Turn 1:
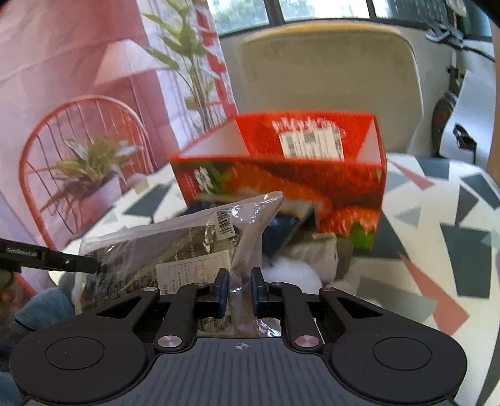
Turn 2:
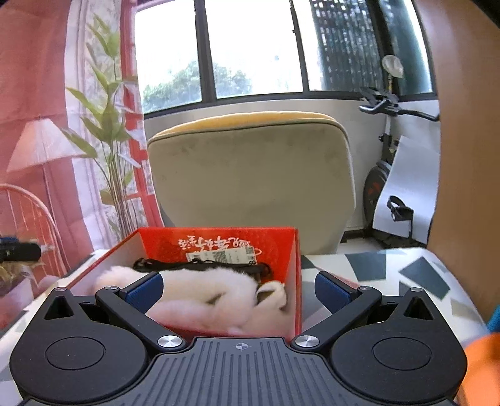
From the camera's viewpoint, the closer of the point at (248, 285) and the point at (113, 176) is the point at (248, 285).
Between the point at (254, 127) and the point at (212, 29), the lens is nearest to the point at (254, 127).
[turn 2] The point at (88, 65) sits 0.525 m from the camera.
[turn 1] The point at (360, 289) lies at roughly 0.241 m from the camera.
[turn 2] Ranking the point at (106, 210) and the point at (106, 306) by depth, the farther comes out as the point at (106, 210).
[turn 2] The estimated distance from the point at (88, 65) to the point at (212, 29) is 1.378 m.
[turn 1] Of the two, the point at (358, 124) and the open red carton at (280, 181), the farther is the point at (358, 124).
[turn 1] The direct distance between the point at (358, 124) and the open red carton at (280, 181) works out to 0.239 m.
